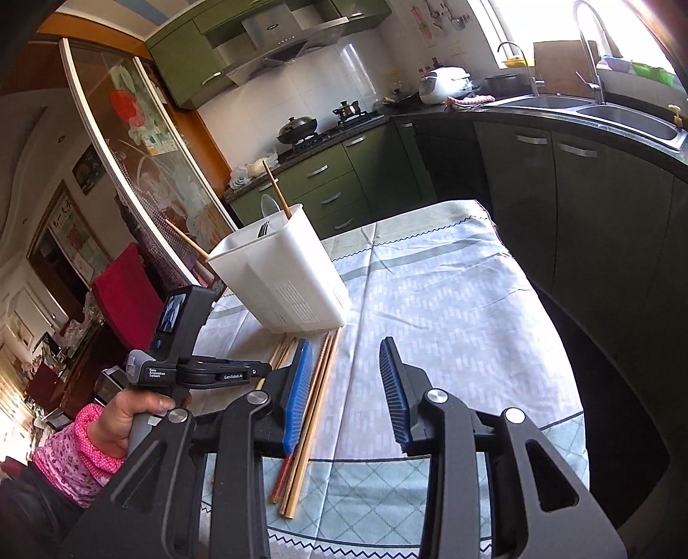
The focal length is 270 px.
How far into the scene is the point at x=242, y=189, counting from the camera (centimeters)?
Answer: About 161.4 cm.
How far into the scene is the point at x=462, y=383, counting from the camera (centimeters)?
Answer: About 21.5 cm.
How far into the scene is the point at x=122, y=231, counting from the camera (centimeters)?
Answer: About 124.8 cm.
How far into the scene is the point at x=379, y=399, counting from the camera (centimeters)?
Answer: About 24.3 cm.
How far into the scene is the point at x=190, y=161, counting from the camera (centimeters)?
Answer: About 134.3 cm.
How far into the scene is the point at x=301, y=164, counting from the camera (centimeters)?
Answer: About 160.5 cm.
